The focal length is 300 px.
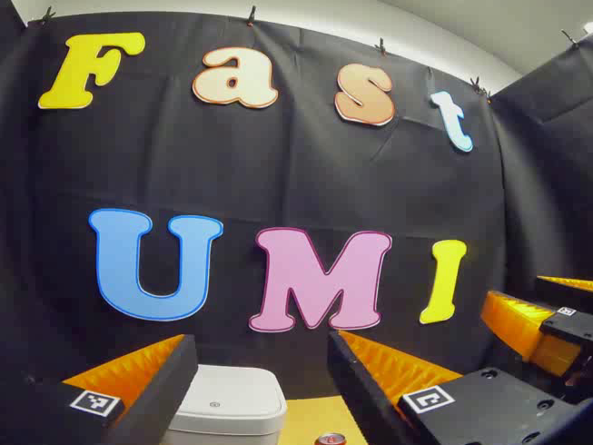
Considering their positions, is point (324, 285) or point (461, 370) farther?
point (461, 370)

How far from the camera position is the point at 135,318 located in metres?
0.627

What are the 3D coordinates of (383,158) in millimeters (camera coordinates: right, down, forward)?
(250, -199, 777)

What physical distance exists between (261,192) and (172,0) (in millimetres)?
965

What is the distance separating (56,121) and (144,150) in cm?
31.7

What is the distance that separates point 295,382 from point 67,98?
1144mm

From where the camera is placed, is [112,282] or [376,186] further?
[376,186]

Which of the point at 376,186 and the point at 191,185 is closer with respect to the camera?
the point at 191,185

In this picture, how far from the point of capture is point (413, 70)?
0.834 metres

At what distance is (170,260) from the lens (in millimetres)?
645

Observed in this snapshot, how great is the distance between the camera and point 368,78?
0.791 m

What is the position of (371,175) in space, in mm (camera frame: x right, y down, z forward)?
(208, -141, 766)

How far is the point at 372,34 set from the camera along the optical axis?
0.961 m

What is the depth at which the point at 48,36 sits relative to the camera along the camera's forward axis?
507mm

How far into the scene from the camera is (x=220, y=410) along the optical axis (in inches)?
13.30

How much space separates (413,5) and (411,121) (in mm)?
1341

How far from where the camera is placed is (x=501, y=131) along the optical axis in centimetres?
92.2

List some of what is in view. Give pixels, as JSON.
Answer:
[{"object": "white desktop bin", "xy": [224, 435]}]
